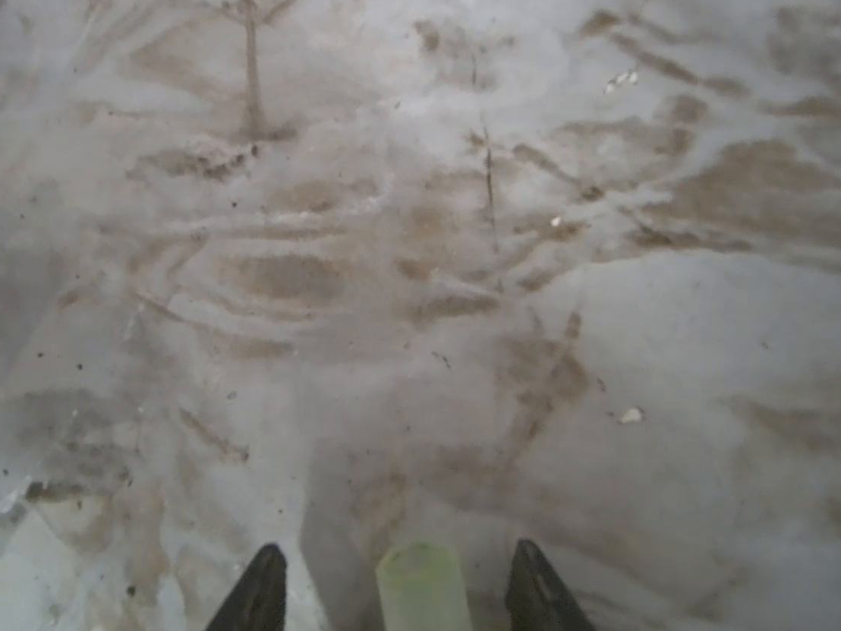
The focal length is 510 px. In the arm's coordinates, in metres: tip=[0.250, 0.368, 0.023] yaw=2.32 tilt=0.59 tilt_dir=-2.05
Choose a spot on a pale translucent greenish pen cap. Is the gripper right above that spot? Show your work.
Pale translucent greenish pen cap: pixel (430, 623)
Where the gripper would land: (406, 560)
Offset right in the picture ≈ 0.005 m
Offset up in the picture ≈ -0.010 m
Picture right, in the arm's axes = (cos(yaw), sin(yaw)) = (cos(2.32), sin(2.32)) = (-0.681, 0.732)
Picture up, in the arm's axes = (-sin(yaw), cos(yaw)) = (-0.732, -0.681)
Move = offset right × picture right + offset up × picture up = 0.005 × (-0.681, 0.732) + (-0.010) × (-0.732, -0.681) = (0.004, 0.010) m
New position = tip + move = (0.250, 0.368) + (0.004, 0.010) = (0.254, 0.378) m
Distance to move = √(0.004² + 0.010²) = 0.011 m
Lined up (within 0.02 m)? 0.011 < 0.02, so yes
